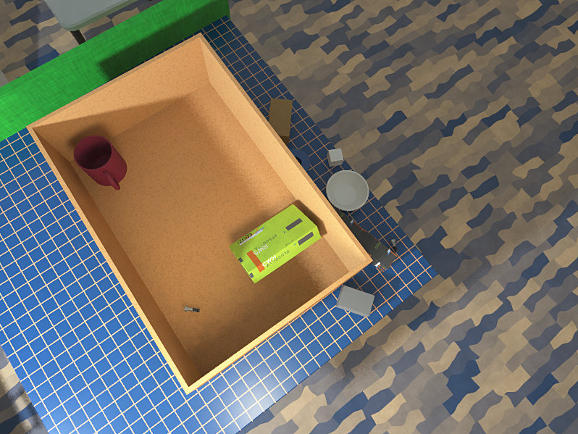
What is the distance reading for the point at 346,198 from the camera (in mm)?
1011

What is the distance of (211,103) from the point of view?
1.07m

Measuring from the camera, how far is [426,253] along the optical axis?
174.7 cm

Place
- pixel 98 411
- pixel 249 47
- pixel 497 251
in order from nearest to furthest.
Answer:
pixel 98 411, pixel 249 47, pixel 497 251

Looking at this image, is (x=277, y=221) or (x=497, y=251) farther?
(x=497, y=251)

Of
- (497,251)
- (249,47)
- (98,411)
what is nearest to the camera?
(98,411)

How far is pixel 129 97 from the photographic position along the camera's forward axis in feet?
3.11

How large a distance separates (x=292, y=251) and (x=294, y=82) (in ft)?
4.08

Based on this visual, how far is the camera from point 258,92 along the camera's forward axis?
3.558ft

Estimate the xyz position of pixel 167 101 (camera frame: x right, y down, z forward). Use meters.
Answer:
(-0.292, -0.279, 1.043)

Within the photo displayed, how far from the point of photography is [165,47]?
110.3cm

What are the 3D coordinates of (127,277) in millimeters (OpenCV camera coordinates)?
(-305, 113, 815)

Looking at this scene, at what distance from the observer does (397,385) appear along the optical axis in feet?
5.25

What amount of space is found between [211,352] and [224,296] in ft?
0.39

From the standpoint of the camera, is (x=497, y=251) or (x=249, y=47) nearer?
(x=249, y=47)

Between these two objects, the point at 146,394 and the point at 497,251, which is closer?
the point at 146,394

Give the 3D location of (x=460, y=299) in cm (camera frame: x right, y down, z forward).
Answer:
(67.2, 32.4, 170.0)

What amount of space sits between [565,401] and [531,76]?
1.40m

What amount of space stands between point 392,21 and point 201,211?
5.146 feet

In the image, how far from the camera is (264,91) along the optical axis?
108.6 cm

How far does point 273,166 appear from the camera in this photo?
3.322ft

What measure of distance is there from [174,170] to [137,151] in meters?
0.10

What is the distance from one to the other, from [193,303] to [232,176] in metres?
0.30
